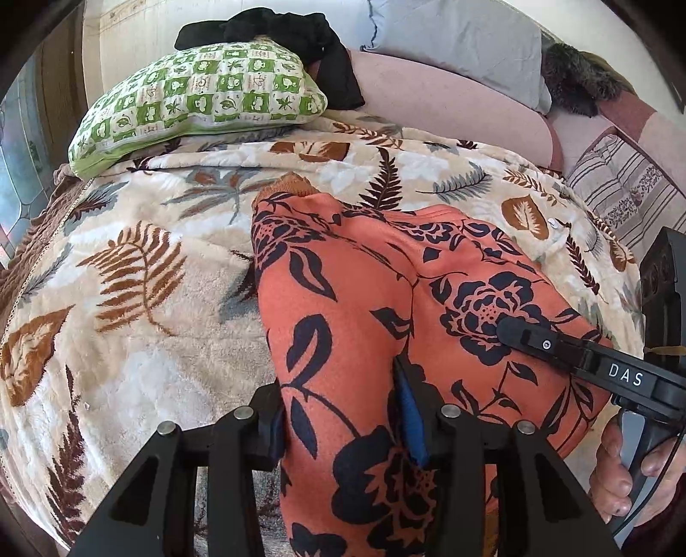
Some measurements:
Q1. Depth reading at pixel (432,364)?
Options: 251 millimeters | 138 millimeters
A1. 138 millimeters

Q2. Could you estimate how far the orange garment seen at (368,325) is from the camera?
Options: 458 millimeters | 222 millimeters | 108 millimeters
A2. 108 millimeters

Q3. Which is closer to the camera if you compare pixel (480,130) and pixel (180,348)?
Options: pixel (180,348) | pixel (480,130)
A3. pixel (180,348)

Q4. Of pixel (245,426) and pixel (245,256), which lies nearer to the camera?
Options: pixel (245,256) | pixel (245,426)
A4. pixel (245,426)

